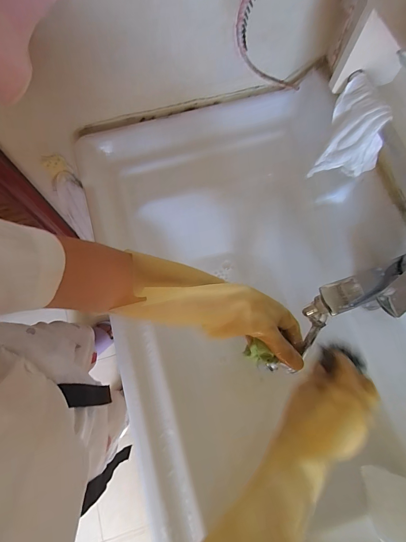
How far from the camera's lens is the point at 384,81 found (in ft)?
1.265

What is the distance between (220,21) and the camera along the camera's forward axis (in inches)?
16.85

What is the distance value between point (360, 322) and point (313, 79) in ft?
1.395

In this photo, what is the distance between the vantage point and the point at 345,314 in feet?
1.617

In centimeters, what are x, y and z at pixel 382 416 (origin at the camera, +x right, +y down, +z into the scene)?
(26.4, 21.4, 44.6)

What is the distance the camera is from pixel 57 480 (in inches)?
10.40

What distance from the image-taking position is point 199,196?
1.847 feet

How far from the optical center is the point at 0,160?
0.535 metres

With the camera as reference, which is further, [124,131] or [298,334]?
[124,131]

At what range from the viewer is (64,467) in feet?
0.916

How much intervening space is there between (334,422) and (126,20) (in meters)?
0.530

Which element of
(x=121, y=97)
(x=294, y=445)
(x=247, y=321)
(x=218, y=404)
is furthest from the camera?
(x=218, y=404)

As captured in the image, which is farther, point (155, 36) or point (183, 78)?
point (183, 78)

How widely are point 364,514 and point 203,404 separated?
0.296 meters

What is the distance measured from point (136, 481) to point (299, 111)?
52.85 inches

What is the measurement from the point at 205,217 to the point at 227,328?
0.860 ft

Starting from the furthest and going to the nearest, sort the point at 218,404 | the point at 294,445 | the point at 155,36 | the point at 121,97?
the point at 218,404 > the point at 121,97 > the point at 155,36 > the point at 294,445

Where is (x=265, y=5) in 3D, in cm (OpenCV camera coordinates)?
(9.0, -37.9, 43.4)

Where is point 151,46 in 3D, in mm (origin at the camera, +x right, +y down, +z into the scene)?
(-74, -320, 433)

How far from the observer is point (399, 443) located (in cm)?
42.6

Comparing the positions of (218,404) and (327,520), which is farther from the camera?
(218,404)

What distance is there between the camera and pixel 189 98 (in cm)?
53.4

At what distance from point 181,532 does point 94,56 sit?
24.58 inches
